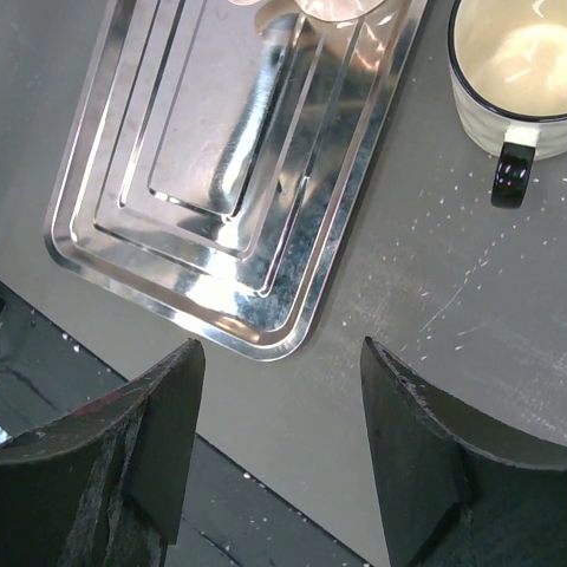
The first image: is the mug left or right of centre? right
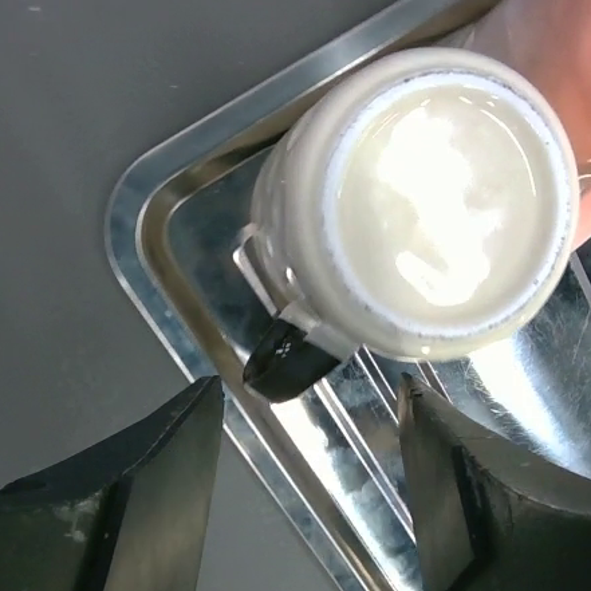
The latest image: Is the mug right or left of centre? right
